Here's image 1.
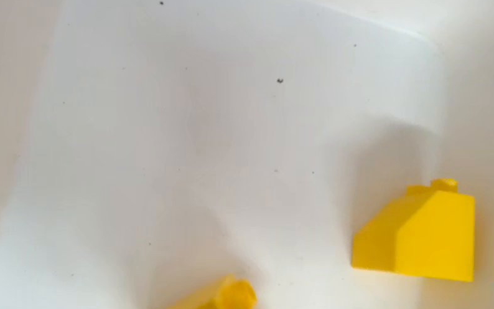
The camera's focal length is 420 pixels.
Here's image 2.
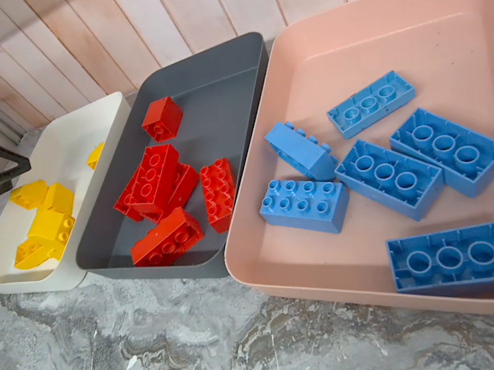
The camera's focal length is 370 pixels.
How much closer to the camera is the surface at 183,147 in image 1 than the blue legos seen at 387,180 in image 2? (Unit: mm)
103 mm

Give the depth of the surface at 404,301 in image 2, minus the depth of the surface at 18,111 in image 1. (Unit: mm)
72 mm

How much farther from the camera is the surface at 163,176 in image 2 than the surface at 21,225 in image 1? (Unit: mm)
205 mm

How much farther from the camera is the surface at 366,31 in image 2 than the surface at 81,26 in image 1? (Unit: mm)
212 mm

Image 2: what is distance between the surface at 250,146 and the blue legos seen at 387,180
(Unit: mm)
around 115 mm

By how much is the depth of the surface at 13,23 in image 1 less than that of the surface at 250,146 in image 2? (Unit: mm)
184 mm

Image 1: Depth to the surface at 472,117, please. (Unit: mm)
around 172 mm

